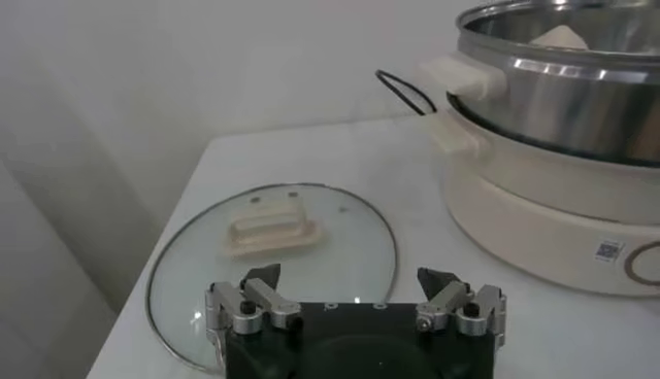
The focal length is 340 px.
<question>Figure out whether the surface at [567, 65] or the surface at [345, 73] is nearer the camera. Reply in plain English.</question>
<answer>Of the surface at [345, 73] and the surface at [567, 65], the shallower in depth is the surface at [567, 65].</answer>
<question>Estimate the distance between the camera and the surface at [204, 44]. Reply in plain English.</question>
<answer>The camera sees the surface at [204, 44] at a depth of 574mm.</answer>
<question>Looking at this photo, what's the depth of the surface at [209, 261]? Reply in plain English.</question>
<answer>The camera sees the surface at [209, 261] at a depth of 399mm.</answer>
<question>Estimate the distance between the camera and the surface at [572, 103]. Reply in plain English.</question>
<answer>The image puts the surface at [572, 103] at a depth of 257mm.</answer>
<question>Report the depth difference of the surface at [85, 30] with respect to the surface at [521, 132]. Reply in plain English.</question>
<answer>The camera's distance to the surface at [85, 30] is greater than its distance to the surface at [521, 132] by 258mm.</answer>
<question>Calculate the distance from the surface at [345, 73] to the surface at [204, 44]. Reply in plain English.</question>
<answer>The distance of the surface at [345, 73] from the surface at [204, 44] is about 248mm.</answer>
